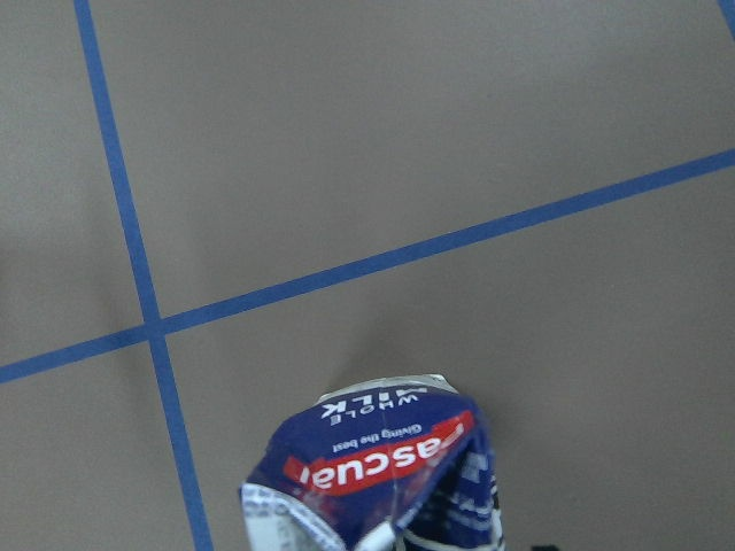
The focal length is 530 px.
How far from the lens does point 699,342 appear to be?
30.7 cm

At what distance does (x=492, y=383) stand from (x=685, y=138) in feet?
0.626

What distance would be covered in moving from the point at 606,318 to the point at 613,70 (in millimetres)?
155

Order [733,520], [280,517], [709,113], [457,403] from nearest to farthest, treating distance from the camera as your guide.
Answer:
[280,517] < [457,403] < [733,520] < [709,113]

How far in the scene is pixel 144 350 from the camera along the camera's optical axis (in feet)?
1.049

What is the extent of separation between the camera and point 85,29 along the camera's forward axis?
352 millimetres

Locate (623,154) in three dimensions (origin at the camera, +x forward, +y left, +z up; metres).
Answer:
(0.324, -0.155, 0.076)

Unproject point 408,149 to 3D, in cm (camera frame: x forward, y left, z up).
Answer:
(33.0, -2.5, 8.0)

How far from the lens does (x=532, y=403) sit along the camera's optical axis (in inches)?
12.06

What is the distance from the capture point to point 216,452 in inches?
12.20

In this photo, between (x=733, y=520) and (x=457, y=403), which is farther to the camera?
(x=733, y=520)

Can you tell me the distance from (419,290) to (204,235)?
136mm

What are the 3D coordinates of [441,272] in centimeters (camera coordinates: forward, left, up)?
(31.9, -4.4, 0.4)

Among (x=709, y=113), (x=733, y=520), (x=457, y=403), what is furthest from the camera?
(x=709, y=113)

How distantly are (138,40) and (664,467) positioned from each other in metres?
0.414

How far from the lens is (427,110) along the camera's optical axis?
1.094 feet

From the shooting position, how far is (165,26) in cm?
34.9

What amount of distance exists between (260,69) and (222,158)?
0.209ft

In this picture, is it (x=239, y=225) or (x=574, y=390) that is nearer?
(x=574, y=390)

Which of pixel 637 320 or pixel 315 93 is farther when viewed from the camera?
pixel 315 93

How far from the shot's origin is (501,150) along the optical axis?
328 mm

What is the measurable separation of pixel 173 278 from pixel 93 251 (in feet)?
0.177

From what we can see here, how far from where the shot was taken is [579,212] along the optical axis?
1.051 feet
